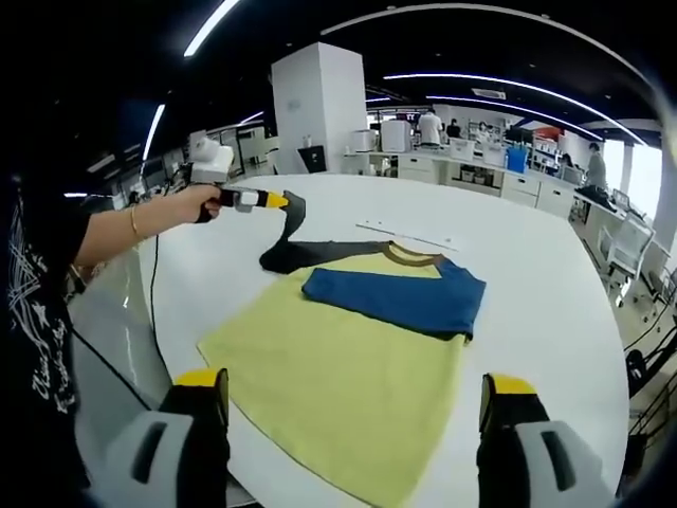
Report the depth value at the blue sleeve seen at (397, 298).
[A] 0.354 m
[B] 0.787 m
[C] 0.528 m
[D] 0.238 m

[A]

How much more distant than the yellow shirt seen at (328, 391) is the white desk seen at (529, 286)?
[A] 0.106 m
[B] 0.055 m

[A]

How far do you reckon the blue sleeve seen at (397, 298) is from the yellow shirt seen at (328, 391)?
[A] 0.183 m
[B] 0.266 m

[A]

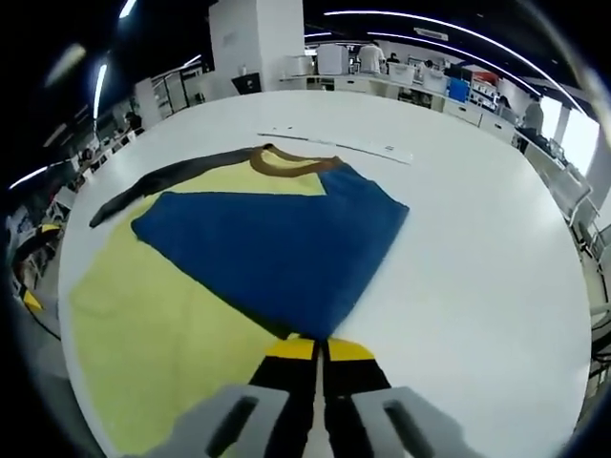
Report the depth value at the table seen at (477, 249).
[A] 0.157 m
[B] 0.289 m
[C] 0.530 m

[A]

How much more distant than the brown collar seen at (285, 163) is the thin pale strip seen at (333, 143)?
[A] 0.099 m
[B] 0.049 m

[B]

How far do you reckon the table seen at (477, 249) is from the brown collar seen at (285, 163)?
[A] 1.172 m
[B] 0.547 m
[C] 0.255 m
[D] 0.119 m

[C]

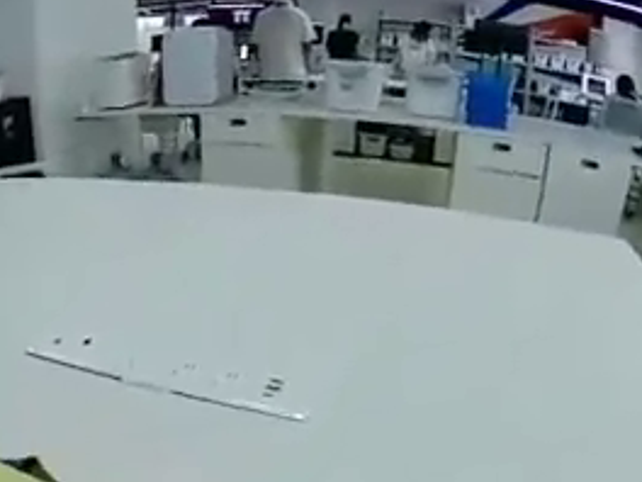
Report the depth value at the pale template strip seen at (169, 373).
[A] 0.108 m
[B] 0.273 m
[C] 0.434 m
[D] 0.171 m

[C]

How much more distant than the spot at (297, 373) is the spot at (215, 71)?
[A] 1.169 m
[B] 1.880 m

[B]

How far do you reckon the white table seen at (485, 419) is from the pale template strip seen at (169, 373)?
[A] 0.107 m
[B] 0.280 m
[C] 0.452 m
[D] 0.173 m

[B]

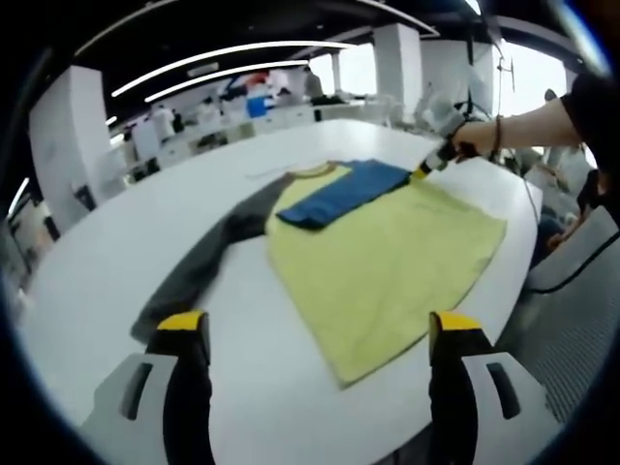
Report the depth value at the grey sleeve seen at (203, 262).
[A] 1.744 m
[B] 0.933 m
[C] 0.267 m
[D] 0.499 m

[C]

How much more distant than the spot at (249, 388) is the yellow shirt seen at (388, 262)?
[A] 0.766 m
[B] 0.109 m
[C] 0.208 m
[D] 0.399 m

[B]

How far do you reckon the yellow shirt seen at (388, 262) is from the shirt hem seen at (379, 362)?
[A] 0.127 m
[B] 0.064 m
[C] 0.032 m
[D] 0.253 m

[A]

